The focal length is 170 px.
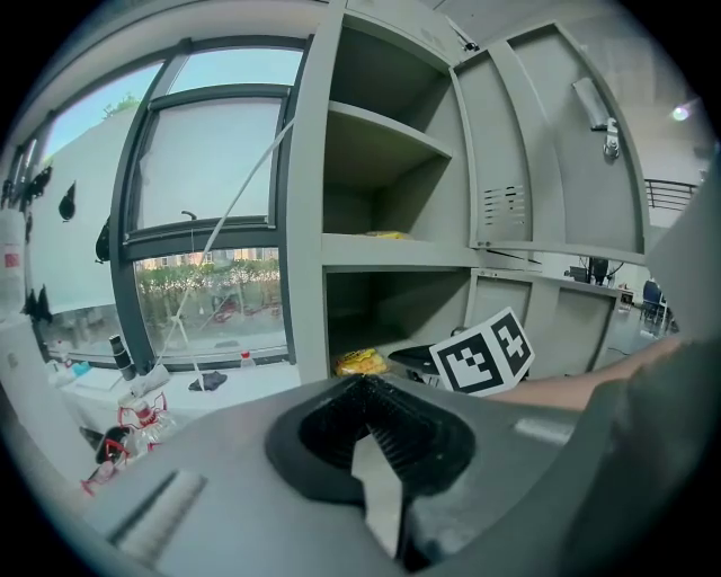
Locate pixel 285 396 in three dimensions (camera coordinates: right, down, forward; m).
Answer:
(-0.037, 0.051, 0.071)

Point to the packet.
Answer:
(364, 362)

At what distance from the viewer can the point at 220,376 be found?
62.6 centimetres

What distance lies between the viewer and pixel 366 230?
591mm

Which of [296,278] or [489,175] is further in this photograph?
[489,175]

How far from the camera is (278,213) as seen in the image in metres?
0.684

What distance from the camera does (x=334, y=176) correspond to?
1.341ft

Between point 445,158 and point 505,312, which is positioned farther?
point 445,158

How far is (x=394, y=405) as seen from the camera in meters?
0.076

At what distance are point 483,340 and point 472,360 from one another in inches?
0.82

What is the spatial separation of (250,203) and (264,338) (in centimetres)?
71.0

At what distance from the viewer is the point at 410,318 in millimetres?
438

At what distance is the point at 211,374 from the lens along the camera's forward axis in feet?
2.056

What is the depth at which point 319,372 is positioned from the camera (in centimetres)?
16.7

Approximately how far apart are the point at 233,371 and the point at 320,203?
3.166ft

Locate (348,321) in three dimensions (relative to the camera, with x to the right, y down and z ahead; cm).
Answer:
(-4.3, 10.8, 58.1)

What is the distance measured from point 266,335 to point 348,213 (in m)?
0.777
